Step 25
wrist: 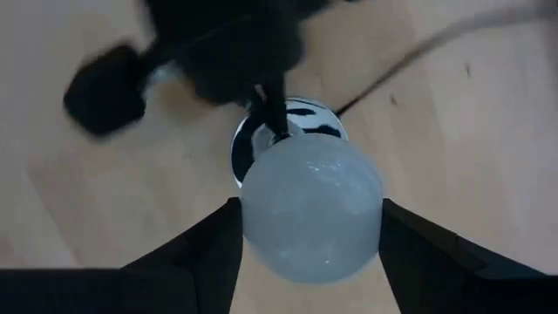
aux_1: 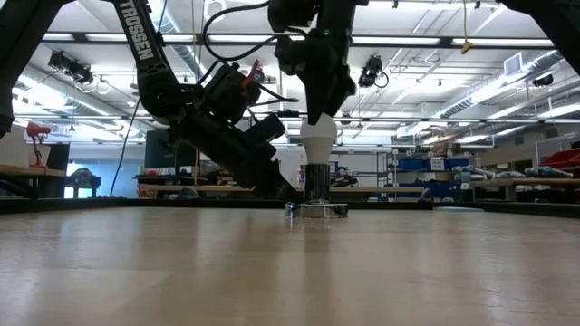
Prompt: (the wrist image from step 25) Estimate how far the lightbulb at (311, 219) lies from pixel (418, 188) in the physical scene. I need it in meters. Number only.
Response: 0.193

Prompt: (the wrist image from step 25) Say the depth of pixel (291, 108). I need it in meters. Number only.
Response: 0.225

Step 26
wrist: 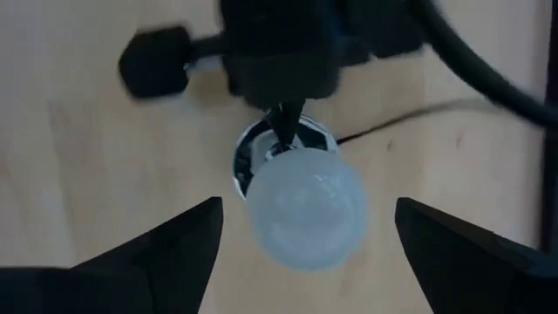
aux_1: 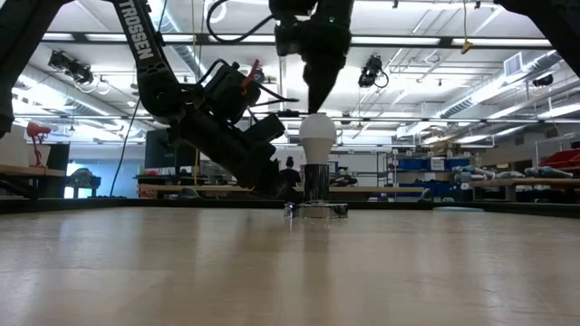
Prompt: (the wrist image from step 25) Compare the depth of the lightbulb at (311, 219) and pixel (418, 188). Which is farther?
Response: pixel (418, 188)

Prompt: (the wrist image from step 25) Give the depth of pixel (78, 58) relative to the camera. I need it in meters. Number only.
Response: 0.220

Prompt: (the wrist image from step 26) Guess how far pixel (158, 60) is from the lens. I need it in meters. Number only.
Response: 0.160

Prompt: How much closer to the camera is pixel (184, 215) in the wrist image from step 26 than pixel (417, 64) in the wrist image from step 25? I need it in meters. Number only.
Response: 0.148

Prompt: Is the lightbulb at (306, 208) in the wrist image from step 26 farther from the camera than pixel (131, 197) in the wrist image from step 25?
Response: Nope.

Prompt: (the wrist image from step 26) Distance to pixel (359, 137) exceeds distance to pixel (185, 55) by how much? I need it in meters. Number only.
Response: 0.104

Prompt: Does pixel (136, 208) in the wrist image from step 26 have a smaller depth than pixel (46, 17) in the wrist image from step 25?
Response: Nope.

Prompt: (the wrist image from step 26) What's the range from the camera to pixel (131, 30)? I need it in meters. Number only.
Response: 0.244

